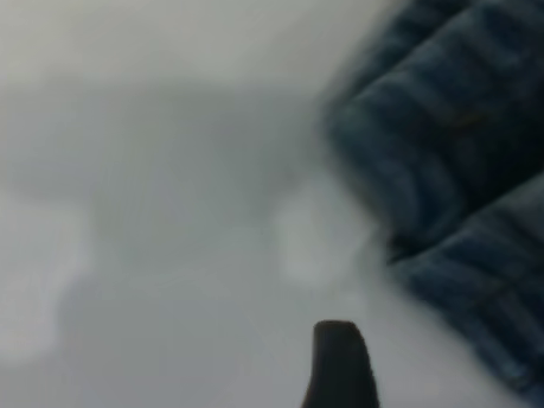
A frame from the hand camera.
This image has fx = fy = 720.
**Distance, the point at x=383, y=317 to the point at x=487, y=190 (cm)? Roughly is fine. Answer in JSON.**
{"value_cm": 4}

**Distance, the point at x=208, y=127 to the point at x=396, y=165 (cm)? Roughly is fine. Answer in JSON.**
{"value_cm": 5}

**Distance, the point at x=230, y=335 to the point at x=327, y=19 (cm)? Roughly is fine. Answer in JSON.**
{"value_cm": 9}

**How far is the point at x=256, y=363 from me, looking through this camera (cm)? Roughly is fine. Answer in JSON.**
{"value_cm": 19}

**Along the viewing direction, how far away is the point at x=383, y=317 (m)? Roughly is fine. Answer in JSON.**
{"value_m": 0.20}

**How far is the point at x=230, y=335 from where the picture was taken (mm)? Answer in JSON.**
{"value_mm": 188}

